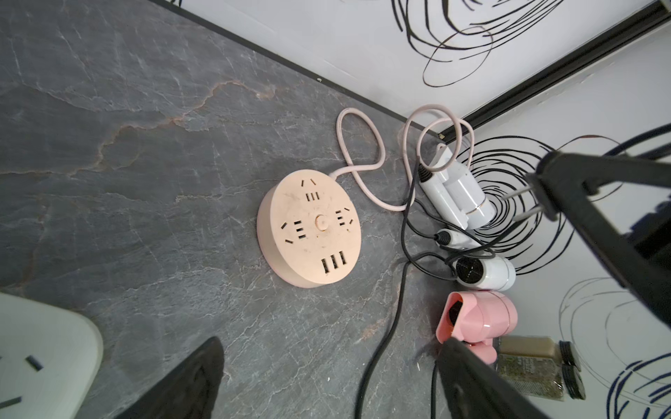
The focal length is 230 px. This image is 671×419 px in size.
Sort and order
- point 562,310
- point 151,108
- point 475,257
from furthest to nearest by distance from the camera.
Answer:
1. point 562,310
2. point 475,257
3. point 151,108

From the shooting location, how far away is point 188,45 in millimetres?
229

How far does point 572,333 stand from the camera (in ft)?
1.554

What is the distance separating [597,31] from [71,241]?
77.7 cm

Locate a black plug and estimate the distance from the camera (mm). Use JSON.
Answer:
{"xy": [544, 198], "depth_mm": 129}

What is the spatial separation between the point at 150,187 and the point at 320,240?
139 millimetres

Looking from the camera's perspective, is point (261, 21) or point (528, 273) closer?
point (261, 21)

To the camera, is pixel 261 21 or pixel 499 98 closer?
pixel 261 21

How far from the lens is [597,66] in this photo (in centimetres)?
45.5

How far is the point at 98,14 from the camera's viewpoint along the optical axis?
0.187m

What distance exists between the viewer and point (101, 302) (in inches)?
5.56

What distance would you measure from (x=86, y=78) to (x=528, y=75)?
2.326 feet

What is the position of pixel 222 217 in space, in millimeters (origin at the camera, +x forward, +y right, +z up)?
(201, -94, -4)

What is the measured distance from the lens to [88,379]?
0.364ft

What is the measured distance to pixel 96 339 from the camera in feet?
0.383

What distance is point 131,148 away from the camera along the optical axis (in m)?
0.174

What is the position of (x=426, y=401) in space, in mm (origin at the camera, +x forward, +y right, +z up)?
(290, 116, -220)

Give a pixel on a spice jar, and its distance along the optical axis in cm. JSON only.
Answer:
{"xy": [533, 366], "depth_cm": 38.9}

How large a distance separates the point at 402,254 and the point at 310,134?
207 millimetres
